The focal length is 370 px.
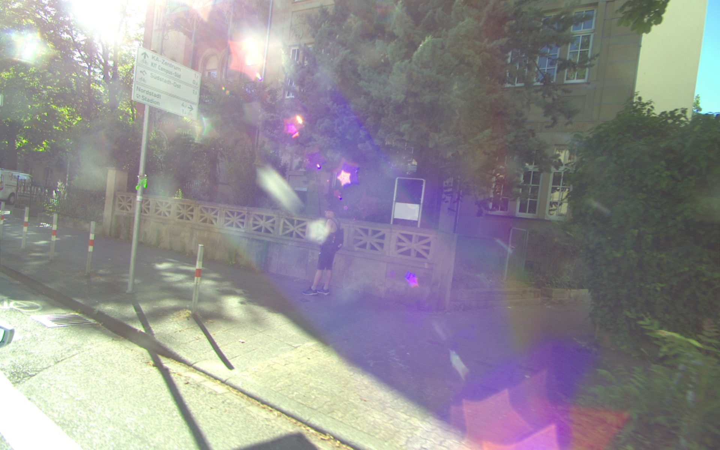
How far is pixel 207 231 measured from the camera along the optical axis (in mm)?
9461

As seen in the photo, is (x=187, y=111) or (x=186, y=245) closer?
(x=187, y=111)

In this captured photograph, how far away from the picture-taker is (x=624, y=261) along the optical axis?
4.96 meters

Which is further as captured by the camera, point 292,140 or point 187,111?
point 292,140

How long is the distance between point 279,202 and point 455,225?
5.84 meters

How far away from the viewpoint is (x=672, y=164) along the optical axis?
15.2 ft

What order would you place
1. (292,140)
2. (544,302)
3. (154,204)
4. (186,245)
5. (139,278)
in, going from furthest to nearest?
(154,204) → (186,245) → (544,302) → (292,140) → (139,278)

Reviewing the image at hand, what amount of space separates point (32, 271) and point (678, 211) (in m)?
9.79

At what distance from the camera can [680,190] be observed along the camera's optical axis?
4468mm

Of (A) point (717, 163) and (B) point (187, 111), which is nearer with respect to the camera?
(A) point (717, 163)

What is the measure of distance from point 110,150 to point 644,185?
13457mm

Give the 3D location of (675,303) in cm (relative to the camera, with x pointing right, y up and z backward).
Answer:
(412, -86, -485)

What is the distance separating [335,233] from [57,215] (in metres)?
12.2

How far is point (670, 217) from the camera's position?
4665 mm

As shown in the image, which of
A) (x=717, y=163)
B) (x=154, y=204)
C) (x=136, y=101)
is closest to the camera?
(x=717, y=163)

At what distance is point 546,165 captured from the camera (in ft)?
19.9

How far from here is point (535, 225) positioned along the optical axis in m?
11.4

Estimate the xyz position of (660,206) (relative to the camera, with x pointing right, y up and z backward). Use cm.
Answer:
(384, 36, -476)

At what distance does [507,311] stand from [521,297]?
0.87 meters

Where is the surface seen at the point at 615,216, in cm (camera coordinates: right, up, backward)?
(344, 24, -500)

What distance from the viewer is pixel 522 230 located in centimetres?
956

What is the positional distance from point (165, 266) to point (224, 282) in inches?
73.5

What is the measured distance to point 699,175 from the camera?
14.5ft
